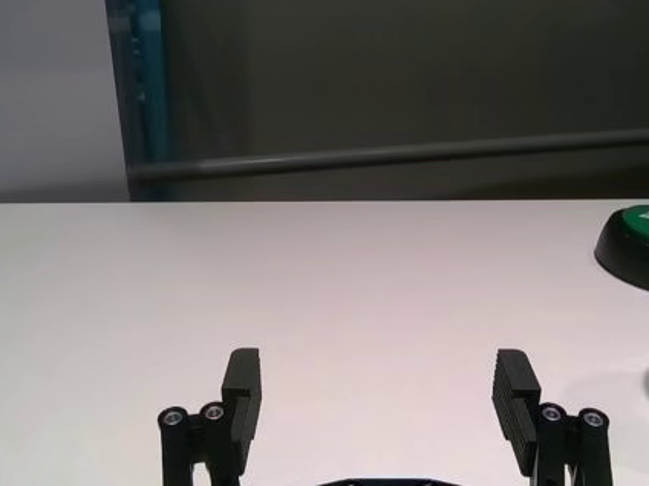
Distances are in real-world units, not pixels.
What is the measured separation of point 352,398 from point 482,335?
95 mm

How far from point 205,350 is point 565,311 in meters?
0.219

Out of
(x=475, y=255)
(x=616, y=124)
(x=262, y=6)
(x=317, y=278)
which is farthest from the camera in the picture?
(x=616, y=124)

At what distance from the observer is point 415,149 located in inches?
31.89

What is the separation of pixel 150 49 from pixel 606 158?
30.94 inches

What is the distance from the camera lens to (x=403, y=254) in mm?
438

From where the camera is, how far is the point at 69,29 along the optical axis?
471 millimetres

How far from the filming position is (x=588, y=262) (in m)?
0.431

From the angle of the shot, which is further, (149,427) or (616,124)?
(616,124)

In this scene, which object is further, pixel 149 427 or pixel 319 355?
pixel 319 355

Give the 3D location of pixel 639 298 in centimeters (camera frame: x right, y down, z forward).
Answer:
(20.6, 3.6, 38.6)

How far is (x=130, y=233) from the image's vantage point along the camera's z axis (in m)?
0.466

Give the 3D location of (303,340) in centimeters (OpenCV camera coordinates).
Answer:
(-1.1, 5.4, 34.4)

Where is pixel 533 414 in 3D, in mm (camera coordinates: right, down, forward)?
(50, 41, 144)

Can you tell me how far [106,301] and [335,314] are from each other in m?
0.142

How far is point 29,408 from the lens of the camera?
0.294 m

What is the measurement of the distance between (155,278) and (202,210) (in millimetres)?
115

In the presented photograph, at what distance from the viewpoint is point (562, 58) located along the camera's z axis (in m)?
0.947

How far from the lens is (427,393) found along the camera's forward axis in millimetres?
304

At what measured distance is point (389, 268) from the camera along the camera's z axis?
41.9cm

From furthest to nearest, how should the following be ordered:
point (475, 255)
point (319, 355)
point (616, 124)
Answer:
point (616, 124)
point (475, 255)
point (319, 355)

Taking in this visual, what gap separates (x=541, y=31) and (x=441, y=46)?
0.167 m

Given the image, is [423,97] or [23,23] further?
[423,97]
